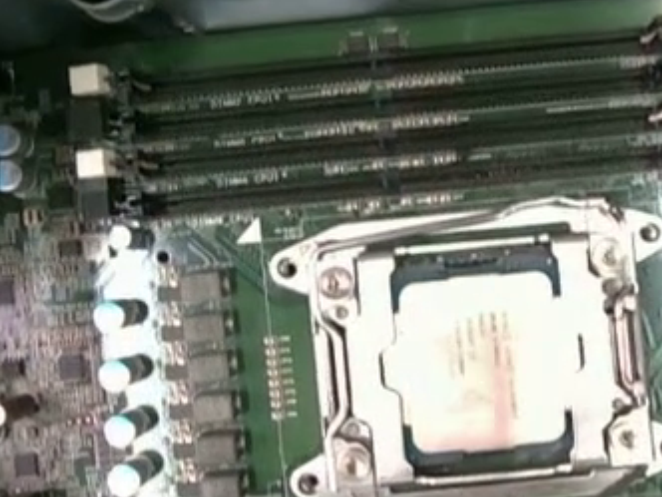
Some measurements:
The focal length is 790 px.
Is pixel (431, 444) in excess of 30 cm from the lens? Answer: No.
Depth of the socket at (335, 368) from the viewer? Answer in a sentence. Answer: That's 20.4 cm.
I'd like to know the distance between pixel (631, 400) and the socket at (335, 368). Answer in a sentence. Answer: The distance is about 7.6 cm.
